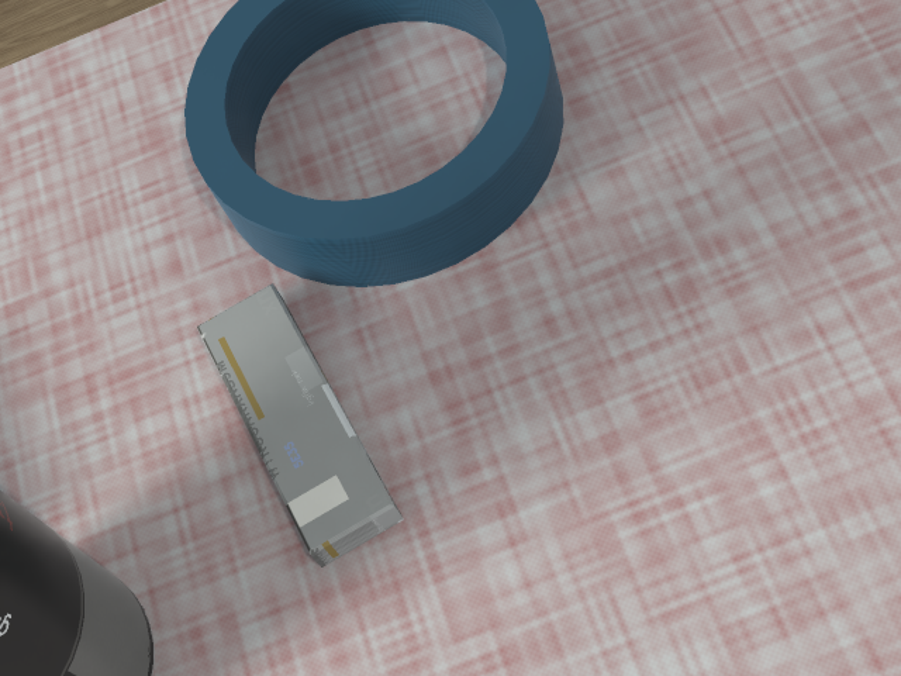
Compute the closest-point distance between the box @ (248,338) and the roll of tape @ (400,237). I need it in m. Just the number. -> 0.008
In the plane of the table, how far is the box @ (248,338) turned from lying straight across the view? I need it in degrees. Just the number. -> 62
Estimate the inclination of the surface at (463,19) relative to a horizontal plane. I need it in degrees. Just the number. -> 90
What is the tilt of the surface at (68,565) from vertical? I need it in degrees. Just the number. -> 0
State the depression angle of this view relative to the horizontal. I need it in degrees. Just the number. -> 60
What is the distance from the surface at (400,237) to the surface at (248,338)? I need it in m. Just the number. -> 0.046
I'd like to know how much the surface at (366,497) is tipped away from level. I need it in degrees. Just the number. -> 0
